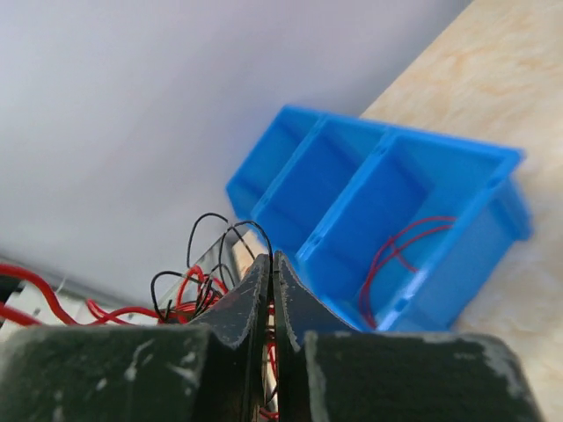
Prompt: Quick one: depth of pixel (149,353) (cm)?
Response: 3.2 cm

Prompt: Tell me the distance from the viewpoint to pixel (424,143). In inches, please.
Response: 15.1 in

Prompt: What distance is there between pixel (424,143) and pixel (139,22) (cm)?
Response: 46.8 cm

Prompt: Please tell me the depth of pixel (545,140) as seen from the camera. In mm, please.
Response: 400 mm

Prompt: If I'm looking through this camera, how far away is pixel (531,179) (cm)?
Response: 38.9 cm

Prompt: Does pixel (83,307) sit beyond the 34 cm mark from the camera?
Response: yes

